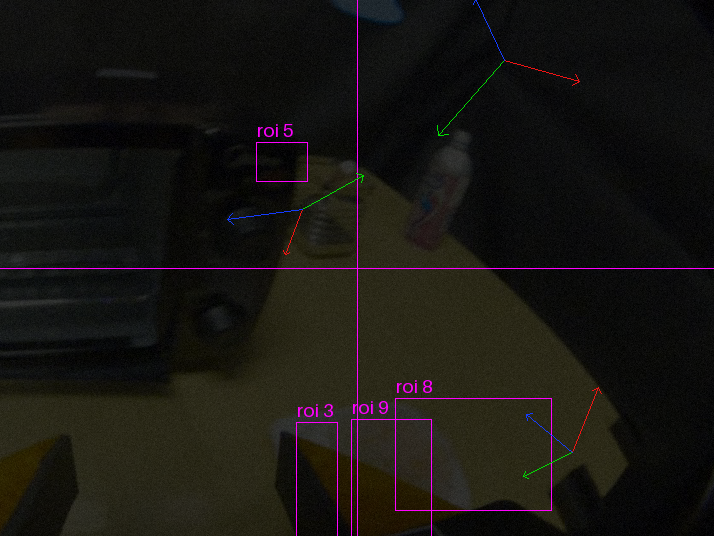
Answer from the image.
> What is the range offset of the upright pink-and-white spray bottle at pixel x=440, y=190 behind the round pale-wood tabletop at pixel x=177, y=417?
approx. 361 mm
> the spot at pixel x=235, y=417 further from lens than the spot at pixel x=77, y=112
yep
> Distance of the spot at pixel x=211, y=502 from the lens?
approx. 192 mm
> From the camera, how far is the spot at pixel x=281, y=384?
approx. 297 mm
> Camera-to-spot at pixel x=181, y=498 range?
approx. 186 mm
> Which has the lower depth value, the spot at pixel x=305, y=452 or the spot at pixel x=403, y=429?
the spot at pixel x=305, y=452
